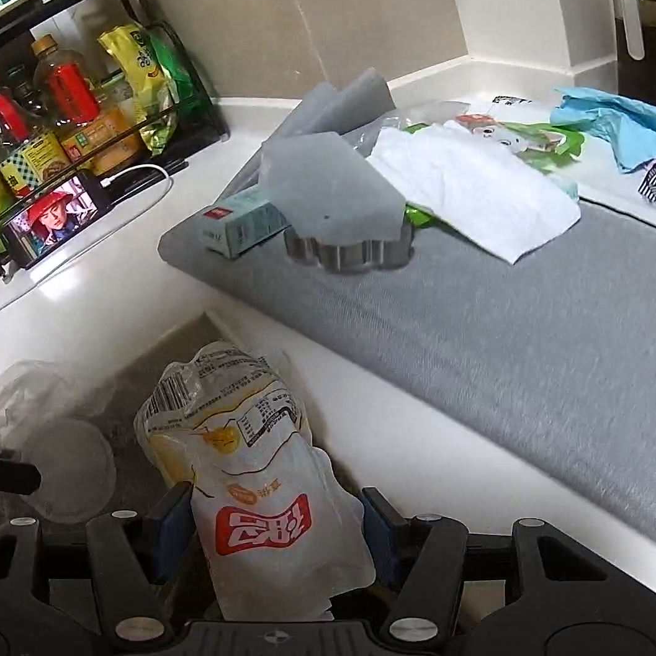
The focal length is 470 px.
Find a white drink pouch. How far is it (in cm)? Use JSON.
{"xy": [252, 468], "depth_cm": 14.0}
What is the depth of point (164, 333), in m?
0.338
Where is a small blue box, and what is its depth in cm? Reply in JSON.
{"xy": [246, 223], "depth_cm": 31.1}
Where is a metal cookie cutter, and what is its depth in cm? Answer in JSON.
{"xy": [345, 254], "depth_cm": 27.0}
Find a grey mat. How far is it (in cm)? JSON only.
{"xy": [563, 344], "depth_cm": 19.7}
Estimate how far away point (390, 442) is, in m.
0.210
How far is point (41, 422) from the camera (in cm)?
25.8
